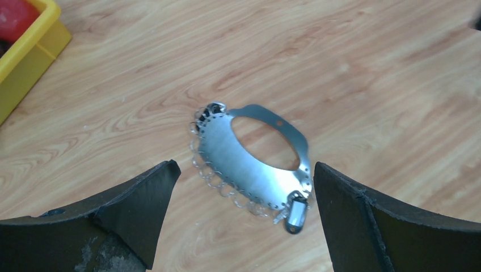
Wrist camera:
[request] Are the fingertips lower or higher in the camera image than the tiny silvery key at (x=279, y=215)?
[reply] The fingertips are higher in the camera image.
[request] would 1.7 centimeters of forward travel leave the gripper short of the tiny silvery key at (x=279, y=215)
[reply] yes
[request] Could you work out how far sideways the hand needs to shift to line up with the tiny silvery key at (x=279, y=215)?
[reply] Just about 4.6 centimeters right.
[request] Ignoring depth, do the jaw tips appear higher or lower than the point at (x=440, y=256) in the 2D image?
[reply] In the 2D image, the jaw tips appear higher than the point at (x=440, y=256).
